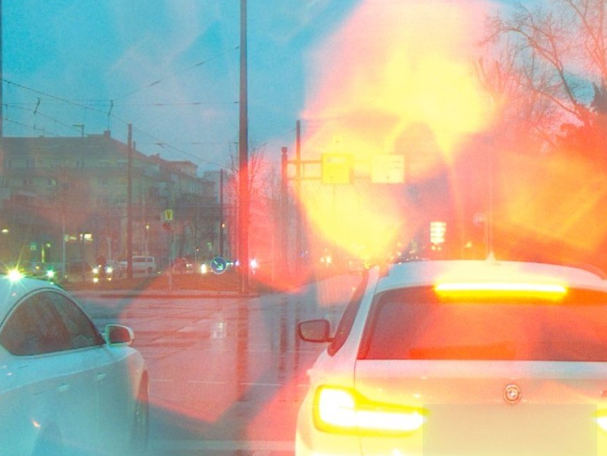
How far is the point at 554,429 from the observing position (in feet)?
15.6

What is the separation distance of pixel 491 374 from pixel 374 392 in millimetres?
481

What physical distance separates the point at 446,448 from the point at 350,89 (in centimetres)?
6490

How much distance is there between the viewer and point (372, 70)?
68943mm

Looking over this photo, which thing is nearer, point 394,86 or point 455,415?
point 455,415

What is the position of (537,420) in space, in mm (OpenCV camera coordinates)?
(951, 742, 4776)

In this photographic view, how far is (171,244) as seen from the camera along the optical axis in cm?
4499

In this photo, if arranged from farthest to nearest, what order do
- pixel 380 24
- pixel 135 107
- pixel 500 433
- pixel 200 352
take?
pixel 380 24
pixel 135 107
pixel 200 352
pixel 500 433

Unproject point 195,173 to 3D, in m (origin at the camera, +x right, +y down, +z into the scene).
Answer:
(-4.35, -2.10, 49.40)

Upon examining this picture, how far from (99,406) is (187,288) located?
151ft

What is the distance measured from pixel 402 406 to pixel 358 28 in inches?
2561

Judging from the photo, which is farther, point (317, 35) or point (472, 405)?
point (317, 35)

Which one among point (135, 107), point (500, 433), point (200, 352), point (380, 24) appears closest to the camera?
point (500, 433)

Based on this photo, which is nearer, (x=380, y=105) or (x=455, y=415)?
(x=455, y=415)

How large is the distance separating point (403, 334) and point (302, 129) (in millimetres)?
64737

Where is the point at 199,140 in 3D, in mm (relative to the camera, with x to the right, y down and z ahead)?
(-3794, -3084, 44894)

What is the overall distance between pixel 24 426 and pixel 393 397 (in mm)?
1869

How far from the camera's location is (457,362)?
15.9 feet

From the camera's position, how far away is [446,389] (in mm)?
4820

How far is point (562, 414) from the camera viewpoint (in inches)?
189

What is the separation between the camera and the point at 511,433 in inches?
187

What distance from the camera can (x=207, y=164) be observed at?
148 feet

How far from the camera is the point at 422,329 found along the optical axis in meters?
4.88
